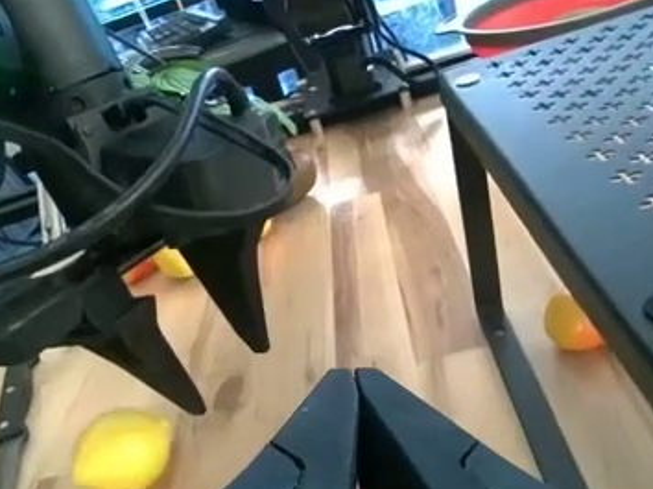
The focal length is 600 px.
(1) To narrow the gap between the small round orange fruit located at <570, 329> and the yellow lemon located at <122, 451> by nudging only the yellow lemon, which side of the yellow lemon do you touch, right or left, in the camera's view?
Solution: left
(2) If a printer prints this photo starting from its bottom edge, which of the yellow lemon or the small round orange fruit located at <570, 329> gets printed first?
Solution: the yellow lemon
(3) If a flashlight at the small round orange fruit located at <570, 329> were aimed straight at the yellow lemon, which way across the photo would its beam point, left or right?
Solution: left
